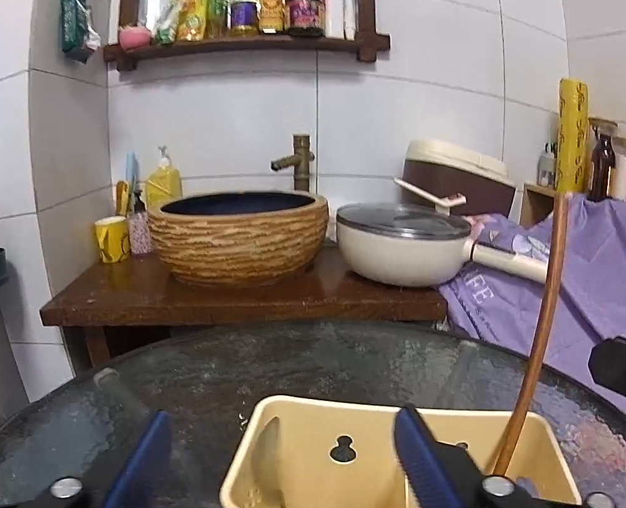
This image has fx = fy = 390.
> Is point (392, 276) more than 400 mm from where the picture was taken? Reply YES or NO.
YES
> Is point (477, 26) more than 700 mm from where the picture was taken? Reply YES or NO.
YES
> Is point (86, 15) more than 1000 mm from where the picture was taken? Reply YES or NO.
NO
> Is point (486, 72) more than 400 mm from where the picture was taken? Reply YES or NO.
YES
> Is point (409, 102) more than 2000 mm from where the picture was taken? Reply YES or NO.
NO
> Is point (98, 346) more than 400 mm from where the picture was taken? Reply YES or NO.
YES
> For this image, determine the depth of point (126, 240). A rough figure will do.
approximately 899 mm
